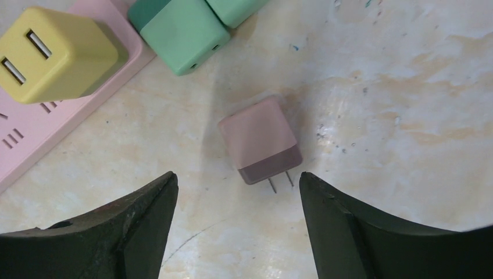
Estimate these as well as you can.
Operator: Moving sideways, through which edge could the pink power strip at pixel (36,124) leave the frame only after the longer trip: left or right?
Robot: right
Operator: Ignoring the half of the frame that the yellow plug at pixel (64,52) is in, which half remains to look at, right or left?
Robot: right
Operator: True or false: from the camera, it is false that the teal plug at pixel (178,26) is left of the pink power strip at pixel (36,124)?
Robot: true
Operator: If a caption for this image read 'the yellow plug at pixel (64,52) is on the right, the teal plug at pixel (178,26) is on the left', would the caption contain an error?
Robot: yes
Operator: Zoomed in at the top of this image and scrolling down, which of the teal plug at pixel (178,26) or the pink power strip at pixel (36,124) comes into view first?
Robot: the teal plug
